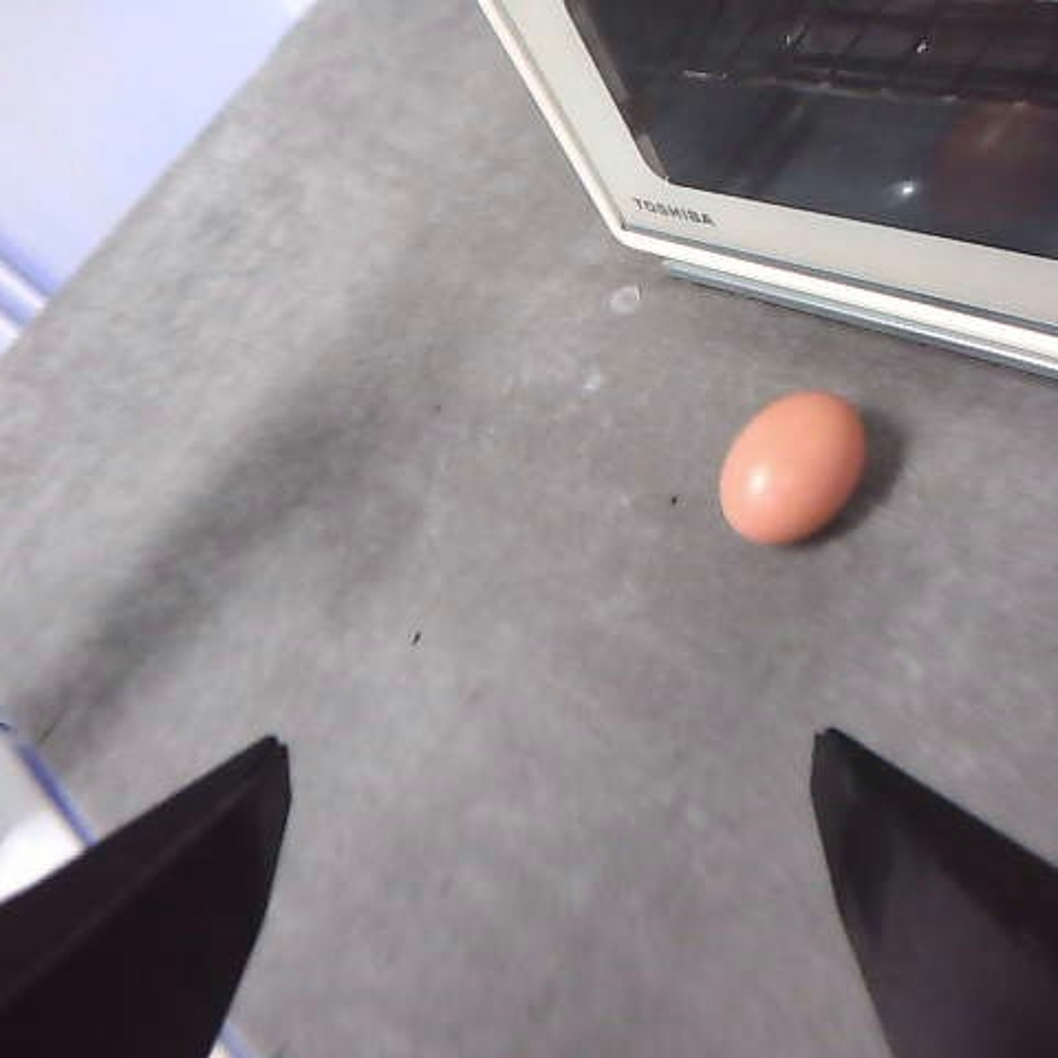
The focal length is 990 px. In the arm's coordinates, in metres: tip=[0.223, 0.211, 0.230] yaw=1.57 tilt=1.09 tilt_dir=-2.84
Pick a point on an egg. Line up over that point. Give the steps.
Egg: at (790, 472)
Where the gripper would land: (915, 1044)
Offset right in the picture ≈ 0.003 m
Offset up in the picture ≈ 0.167 m
Picture right, in the arm's axes = (cos(yaw), sin(yaw)) = (cos(1.57), sin(1.57)) = (0.001, 1.000)
Picture up, in the arm's axes = (-sin(yaw), cos(yaw)) = (-1.000, 0.001)
Move = offset right × picture right + offset up × picture up = 0.003 × (0.001, 1.000) + 0.167 × (-1.000, 0.001) = (-0.167, 0.003) m
Target = tip + move = (0.223, 0.211) + (-0.167, 0.003) = (0.056, 0.214) m
Length of the move = √((-0.167)² + 0.003²) = 0.167 m
Already lined up (within 0.02 m)? 0.167 ≥ 0.02, so no
